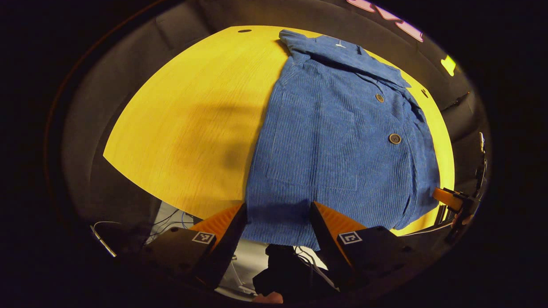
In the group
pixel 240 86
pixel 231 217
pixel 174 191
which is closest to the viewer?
pixel 231 217

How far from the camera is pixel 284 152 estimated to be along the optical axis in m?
0.166

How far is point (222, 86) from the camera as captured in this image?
0.211 meters

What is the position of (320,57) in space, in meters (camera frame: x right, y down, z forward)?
(0.095, -0.230, 0.221)

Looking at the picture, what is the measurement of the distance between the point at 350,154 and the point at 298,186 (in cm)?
8.5

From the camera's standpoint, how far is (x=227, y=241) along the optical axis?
82 millimetres

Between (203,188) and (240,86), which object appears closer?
(203,188)

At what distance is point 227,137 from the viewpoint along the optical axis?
179 mm

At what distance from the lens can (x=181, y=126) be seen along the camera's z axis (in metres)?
0.184

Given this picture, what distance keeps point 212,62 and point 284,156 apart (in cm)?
30.0

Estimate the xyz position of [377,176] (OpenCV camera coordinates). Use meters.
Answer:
(0.143, 0.034, 0.156)

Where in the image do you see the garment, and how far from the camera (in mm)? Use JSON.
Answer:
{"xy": [335, 141], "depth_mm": 173}

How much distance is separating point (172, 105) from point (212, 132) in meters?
0.125

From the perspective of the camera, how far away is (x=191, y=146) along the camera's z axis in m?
0.174

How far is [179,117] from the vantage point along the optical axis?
7.45 inches

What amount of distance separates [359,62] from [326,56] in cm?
11.7

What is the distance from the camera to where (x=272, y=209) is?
0.145 metres
